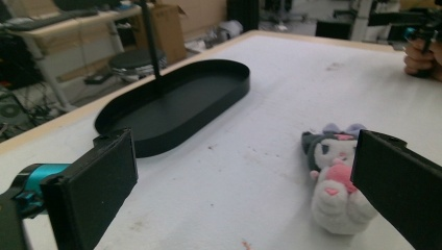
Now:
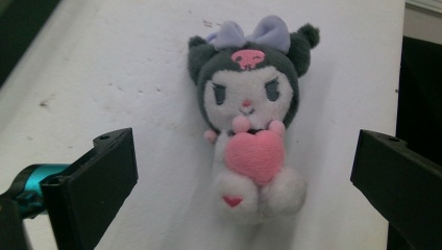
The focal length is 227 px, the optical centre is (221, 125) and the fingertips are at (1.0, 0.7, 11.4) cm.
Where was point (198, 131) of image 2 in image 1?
[301, 182]
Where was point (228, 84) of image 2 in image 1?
[331, 144]
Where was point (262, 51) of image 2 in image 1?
[351, 135]
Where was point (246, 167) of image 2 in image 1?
[341, 177]
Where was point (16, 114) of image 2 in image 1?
[195, 148]
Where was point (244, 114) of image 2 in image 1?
[340, 159]
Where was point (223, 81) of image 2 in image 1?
[328, 143]
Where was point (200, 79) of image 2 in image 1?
[310, 148]
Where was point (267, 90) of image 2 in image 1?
[354, 150]
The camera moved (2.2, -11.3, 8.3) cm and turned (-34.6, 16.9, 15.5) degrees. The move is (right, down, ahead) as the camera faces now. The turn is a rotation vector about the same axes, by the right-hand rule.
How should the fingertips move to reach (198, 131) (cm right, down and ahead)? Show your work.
In image 1: (301, 182)
Lens distortion: small
Without the rotation = (301, 182) rotated by (34.6, -16.9, -15.5) degrees = (225, 27)
Disparity in y = 27 - 131 = -104 px
Pixels from centre = 27 - 125 = -98 px
Depth = (focal length * move down - pixels from centre * move ahead) / disparity = (227 * (-11.3) - (-98) * 8.3) / (-104) = (-2565.1 - (-813.4)) / (-104) = -1751.7 / (-104) = 16.8 cm
Right of the camera = (x - centre x) * depth / focal length = (198 - 221) * 16.8 / 227 = -1.7 cm
Down from the camera = (y - centre y) * depth / focal length = (131 - 125) * 16.8 / 227 = 0.4 cm
From the fingertips = (right, down, depth) - fingertips = (-1.7, 0.4, 16.8) - (1.0, 0.7, 11.4) = (-2.7, -0.3, 5.4) cm
Between the fingers? no
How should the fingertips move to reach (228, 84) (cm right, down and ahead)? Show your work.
In image 1: (331, 144)
Lens distortion: small
Without the rotation = (331, 144) rotated by (34.6, -16.9, -15.5) degrees = (249, -24)
Disparity in y = -24 - 84 = -108 px
Pixels from centre = -24 - 125 = -149 px
Depth = (focal length * move down - pixels from centre * move ahead) / disparity = (227 * (-11.3) - (-149) * 8.3) / (-108) = (-2565.1 - (-1236.7)) / (-108) = -1328.4 / (-108) = 12.3 cm
Right of the camera = (x - centre x) * depth / focal length = (228 - 221) * 12.3 / 227 = 0.4 cm
Down from the camera = (y - centre y) * depth / focal length = (84 - 125) * 12.3 / 227 = -2.2 cm
From the fingertips = (right, down, depth) - fingertips = (0.4, -2.2, 12.3) - (1.0, 0.7, 11.4) = (-0.6, -2.9, 0.9) cm
Between the fingers? no
